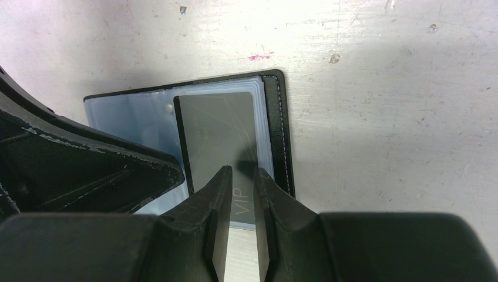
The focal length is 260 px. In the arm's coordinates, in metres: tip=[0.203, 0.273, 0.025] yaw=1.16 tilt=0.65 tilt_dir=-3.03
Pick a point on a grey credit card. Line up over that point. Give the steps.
Grey credit card: pixel (215, 116)
Spot straight below the gripper: (249, 164)
Error right in the picture ~ -0.023 m
Error up in the picture ~ 0.029 m
Picture right, in the arm's axes = (cos(yaw), sin(yaw)) = (cos(1.16), sin(1.16)) = (0.399, 0.917)
Picture up, in the arm's axes = (-sin(yaw), cos(yaw)) = (-0.917, 0.399)
Move = error right * picture right + error up * picture up = -0.023 * (0.399, 0.917) + 0.029 * (-0.917, 0.399) = (-0.036, -0.010) m
Goal = tip + move = (0.203, 0.273) + (-0.036, -0.010) = (0.167, 0.263) m
Length of the move = sqrt((-0.036)**2 + (-0.010)**2) = 0.037 m
Lined up before the move (within 0.02 m)? 0.037 >= 0.02, so no
